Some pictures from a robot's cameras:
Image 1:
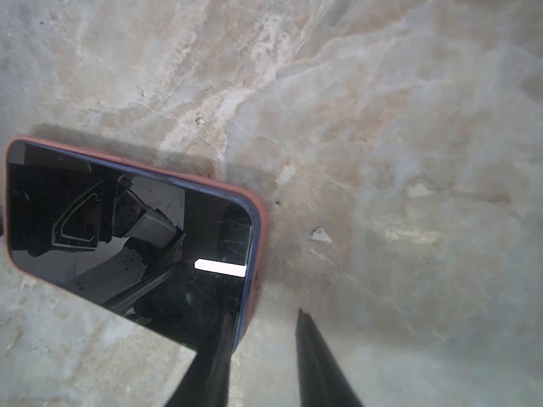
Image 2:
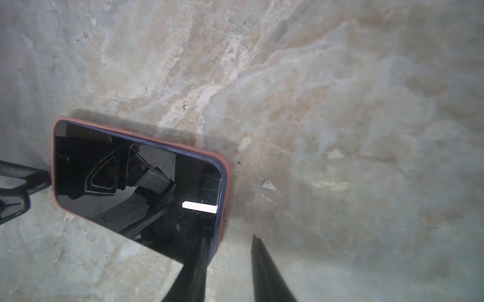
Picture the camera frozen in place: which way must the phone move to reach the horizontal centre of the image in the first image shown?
Right

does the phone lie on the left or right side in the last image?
Left

